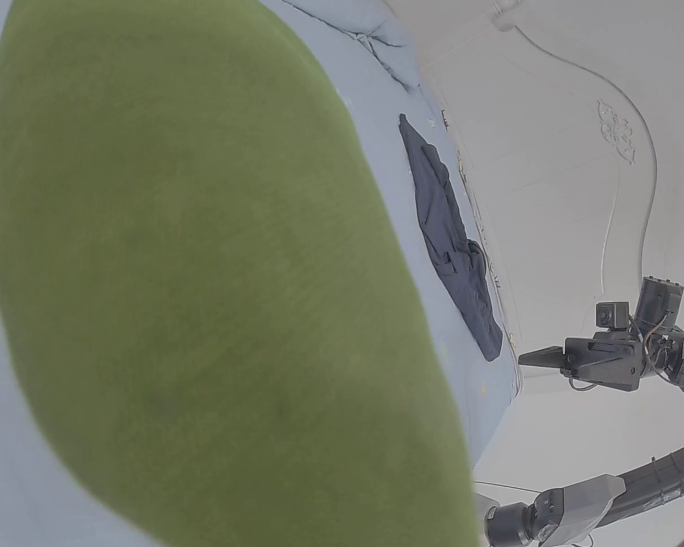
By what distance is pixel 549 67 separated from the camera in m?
0.790

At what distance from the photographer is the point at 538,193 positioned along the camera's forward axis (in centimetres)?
85.0

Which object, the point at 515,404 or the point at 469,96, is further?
the point at 469,96

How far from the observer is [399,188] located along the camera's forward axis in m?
0.523

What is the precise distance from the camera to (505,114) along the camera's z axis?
910 millimetres

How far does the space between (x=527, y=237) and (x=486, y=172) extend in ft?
0.881

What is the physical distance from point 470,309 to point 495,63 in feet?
3.234

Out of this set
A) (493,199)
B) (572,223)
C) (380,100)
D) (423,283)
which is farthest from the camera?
(493,199)

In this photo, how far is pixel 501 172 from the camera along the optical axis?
0.932 metres

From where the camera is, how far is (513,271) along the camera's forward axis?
906 mm

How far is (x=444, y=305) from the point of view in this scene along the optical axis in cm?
54.1

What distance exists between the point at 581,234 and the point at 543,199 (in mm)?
164

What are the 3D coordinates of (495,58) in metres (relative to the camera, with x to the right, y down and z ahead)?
(0.604, -0.823, 0.914)

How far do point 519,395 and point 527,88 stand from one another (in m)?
1.045

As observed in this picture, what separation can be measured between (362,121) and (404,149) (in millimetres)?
154

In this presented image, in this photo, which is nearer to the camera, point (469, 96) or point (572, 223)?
point (572, 223)

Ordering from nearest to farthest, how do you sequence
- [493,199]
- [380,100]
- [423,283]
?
1. [423,283]
2. [380,100]
3. [493,199]

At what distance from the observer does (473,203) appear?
0.977m

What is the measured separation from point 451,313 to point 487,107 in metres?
0.862

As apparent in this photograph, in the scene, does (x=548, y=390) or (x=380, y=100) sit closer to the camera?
(x=380, y=100)

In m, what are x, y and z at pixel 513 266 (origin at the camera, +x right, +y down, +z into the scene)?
(0.570, -0.023, 0.905)

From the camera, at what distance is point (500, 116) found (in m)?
0.923

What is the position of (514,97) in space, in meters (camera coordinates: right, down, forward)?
(0.628, -0.629, 0.884)
